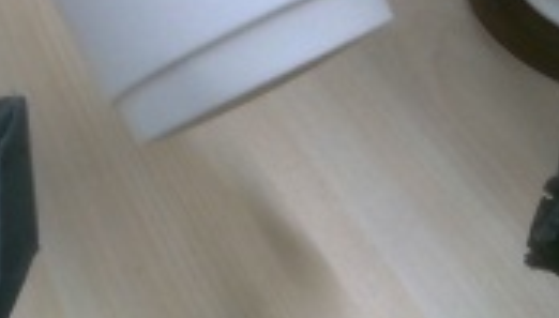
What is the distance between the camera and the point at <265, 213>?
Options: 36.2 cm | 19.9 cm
19.9 cm

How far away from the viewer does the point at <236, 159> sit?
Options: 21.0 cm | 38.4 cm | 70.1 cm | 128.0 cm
21.0 cm

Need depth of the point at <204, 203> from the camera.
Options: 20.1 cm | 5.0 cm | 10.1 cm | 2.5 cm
20.1 cm

